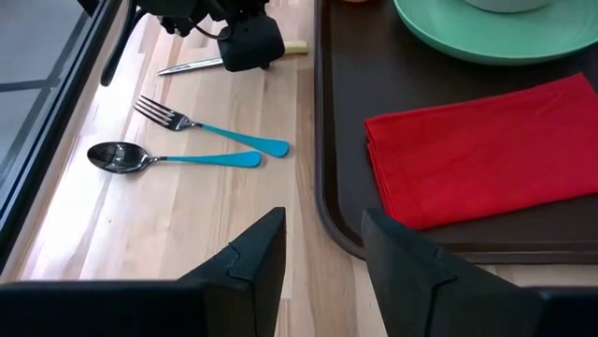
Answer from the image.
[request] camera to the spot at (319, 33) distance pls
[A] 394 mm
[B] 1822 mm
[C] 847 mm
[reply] A
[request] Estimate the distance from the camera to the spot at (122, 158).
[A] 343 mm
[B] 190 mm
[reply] A
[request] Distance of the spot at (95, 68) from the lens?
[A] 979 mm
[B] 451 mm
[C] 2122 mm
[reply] B
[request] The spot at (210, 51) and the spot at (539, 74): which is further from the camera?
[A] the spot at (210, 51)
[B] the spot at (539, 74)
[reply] A
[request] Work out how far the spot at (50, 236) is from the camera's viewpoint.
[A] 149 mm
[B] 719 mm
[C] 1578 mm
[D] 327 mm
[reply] D
